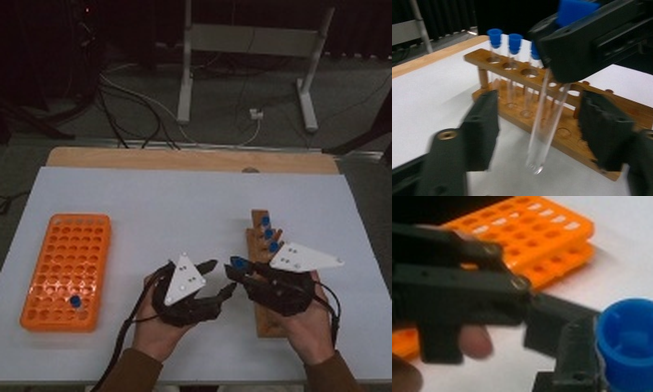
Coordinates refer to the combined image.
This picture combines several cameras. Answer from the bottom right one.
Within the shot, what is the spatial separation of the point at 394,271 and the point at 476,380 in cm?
18.8

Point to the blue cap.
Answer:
(637, 342)

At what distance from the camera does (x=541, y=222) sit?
426 mm

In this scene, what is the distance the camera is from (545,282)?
0.398 metres

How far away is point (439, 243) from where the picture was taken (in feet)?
0.549

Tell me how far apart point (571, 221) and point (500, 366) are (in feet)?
0.559

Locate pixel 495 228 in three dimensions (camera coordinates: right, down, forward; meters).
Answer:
(-0.025, -0.066, 0.431)

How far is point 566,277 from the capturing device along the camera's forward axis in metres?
0.420

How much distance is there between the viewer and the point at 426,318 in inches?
6.23

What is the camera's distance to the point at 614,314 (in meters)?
0.073

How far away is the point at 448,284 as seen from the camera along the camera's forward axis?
152mm

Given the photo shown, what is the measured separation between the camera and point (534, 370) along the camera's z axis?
12.75 inches

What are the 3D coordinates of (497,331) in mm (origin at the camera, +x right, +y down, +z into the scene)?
(-21, 34, 371)
